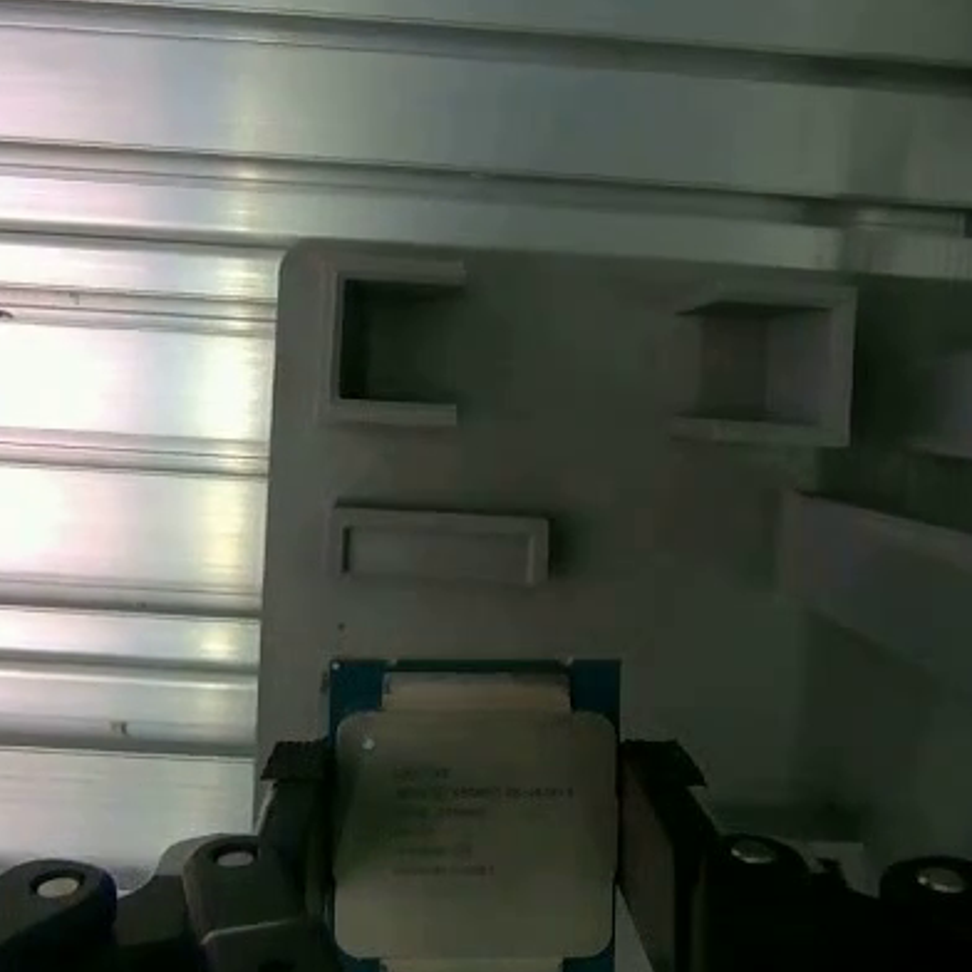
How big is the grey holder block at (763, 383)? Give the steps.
Actual size ≈ 3.8 cm
Edge pixels: (761, 443), (768, 282)
Size in the image = √((768 - 761)² + (443 - 282)²) = 161 px
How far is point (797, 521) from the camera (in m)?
0.26
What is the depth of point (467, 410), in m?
0.27
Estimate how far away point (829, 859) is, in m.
0.25
